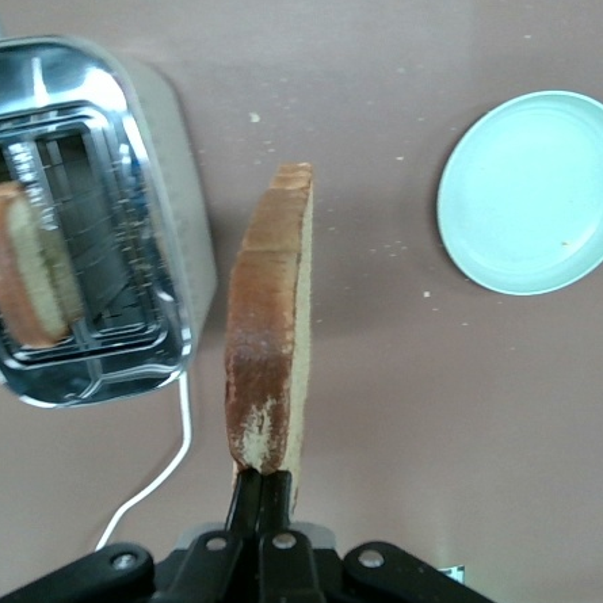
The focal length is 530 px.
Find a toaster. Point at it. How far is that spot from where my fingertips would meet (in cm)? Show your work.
Where the fingertips would meet: pixel (262, 499), depth ~ 16.4 cm
Toaster: pixel (69, 119), depth ~ 32.0 cm
Forward = object depth - fingertip depth = 32.0 - 16.4 = 15.6 cm
Right of the fingertips ~ -12.8 cm
Down from the fingertips ~ -17.3 cm
Distance = sqrt(forward**2 + right**2 + down**2) = sqrt(15.6**2 + (-12.8)**2 + (-17.3)**2) = 26.6 cm
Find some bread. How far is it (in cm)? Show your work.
Pixel: (27, 271)
Opposite edges: (1, 183), (50, 345)
Apparent size = sqrt((50 - 1)**2 + (345 - 183)**2) = 169 px
Physical size ~ 10.6 cm
Depth = focal length * physical size / apparent size = 530 * 10.6 / 169 = 33.2 cm
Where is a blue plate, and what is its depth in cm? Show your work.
Pixel: (539, 186)
Opposite edges: (538, 92), (538, 293)
Apparent size = 293 - 92 = 201 px
Physical size ~ 19.8 cm
Depth = focal length * physical size / apparent size = 530 * 19.8 / 201 = 52.2 cm
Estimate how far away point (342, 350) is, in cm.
58.0
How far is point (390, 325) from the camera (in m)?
0.57
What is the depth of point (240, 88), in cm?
48.6
